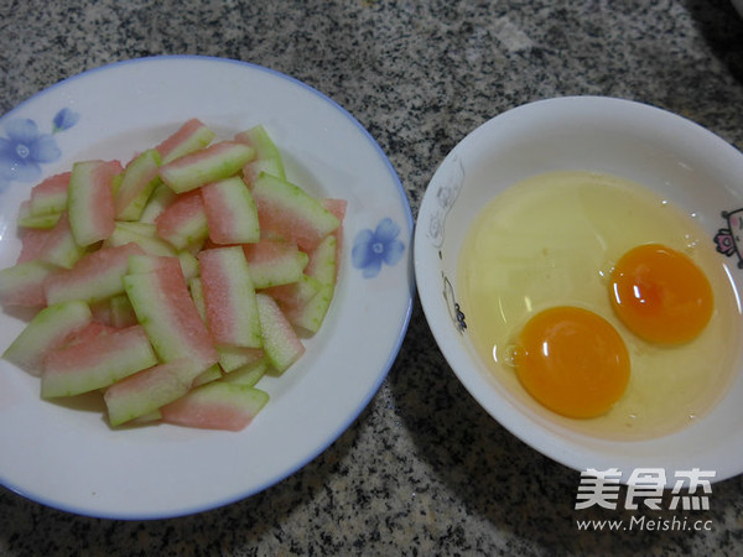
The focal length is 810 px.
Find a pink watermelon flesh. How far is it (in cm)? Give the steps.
Location: (95, 363)
Edges: (41, 383), (149, 343)
Size in pixels = √((149 − 41)² + (383 − 343)²) = 115 px
Physical size ≈ 4.0 cm
Depth = focal length × physical size ÷ size in pixels = 810 × 4.0 ÷ 115 = 28.2 cm
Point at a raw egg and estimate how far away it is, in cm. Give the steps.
Location: (572, 362)
Edges: (525, 326), (619, 397)
Size in pixels = √((619 − 525)² + (397 − 326)²) = 118 px
Physical size ≈ 4.3 cm
Depth = focal length × physical size ÷ size in pixels = 810 × 4.3 ÷ 118 = 29.5 cm
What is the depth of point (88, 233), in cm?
29.5
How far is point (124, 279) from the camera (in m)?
0.285
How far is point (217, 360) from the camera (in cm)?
28.4
